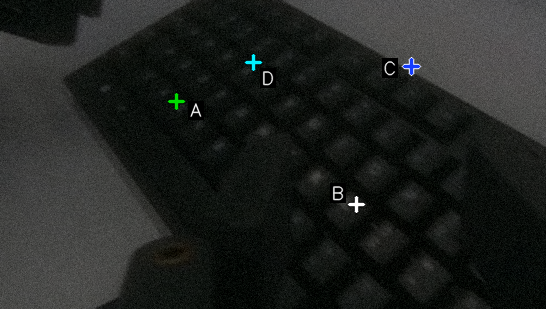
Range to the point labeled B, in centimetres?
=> ~17.8 cm
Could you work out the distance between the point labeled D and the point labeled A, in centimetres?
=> ~4.5 cm
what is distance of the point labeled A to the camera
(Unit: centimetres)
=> ~25.0 cm
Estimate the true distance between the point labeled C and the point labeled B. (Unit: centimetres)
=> ~10.8 cm
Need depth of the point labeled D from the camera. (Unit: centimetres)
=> ~25.8 cm
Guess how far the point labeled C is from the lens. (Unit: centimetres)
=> ~25.0 cm
